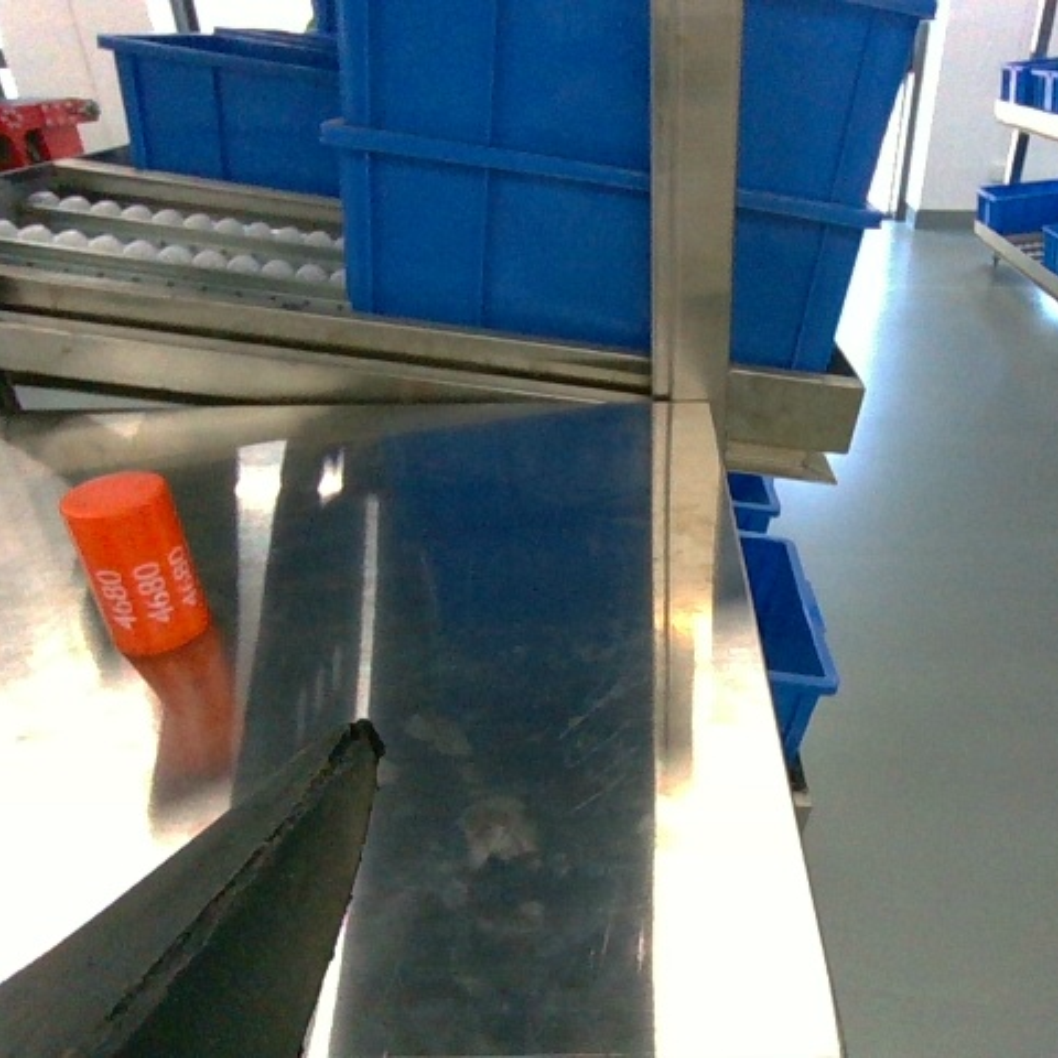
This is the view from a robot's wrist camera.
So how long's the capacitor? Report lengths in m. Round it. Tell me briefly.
close to 0.10 m
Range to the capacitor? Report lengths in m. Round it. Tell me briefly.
0.42 m.
